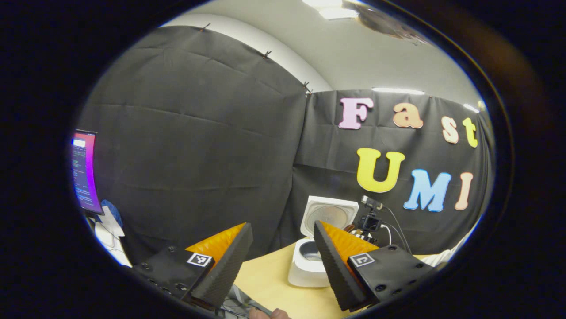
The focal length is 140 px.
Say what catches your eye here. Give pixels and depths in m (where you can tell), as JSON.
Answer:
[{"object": "white rice cooker", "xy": [305, 266], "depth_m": 0.389}, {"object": "monitor", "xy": [84, 170]}]

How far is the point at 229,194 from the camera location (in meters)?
0.799

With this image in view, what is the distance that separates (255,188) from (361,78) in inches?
121.66

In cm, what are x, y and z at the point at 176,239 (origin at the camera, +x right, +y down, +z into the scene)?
(-60.4, 50.0, 50.9)

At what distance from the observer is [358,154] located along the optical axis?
0.942 meters

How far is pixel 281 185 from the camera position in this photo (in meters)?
1.137

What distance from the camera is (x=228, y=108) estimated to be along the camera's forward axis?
0.747m

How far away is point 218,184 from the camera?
0.740m

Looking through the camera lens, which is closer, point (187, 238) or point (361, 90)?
point (187, 238)

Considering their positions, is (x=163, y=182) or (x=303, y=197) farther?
(x=303, y=197)

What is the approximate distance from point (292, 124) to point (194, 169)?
920 mm

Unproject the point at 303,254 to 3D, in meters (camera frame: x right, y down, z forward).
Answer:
(0.097, 0.509, 0.550)

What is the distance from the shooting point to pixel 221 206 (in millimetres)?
758

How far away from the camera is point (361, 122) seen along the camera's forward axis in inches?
39.23

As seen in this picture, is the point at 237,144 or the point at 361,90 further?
the point at 361,90

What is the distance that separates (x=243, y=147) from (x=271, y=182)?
38.2cm

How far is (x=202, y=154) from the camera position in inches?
26.00

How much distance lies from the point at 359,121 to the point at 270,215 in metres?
1.133
